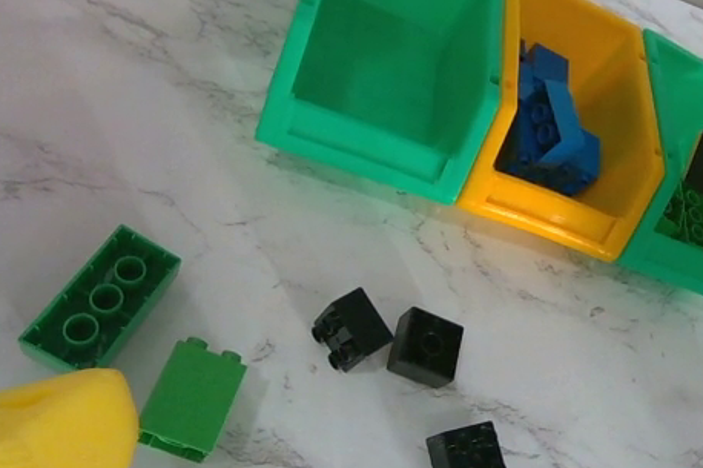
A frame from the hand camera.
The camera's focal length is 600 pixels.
Operator: Would the gripper still be short of the long green brick at (99, 296) after advancing 7.6 in in the direction it points?
Robot: No
Operator: What's the along-axis gap between the gripper tips and the orange bin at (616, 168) (inches)? Just the number.
Robot: 12.3
Operator: How far off is the short green brick at (192, 393) from whoever took this picture (inches)? Just the number.
Robot: 9.7
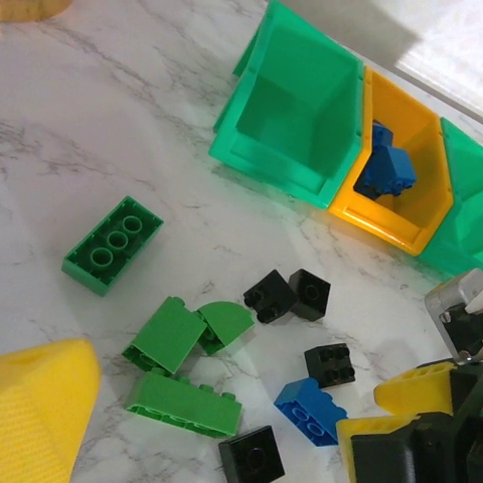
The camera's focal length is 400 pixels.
Operator: Would the gripper still be short of the long green brick at (112, 245) after advancing 10 in in the direction it points?
Robot: No
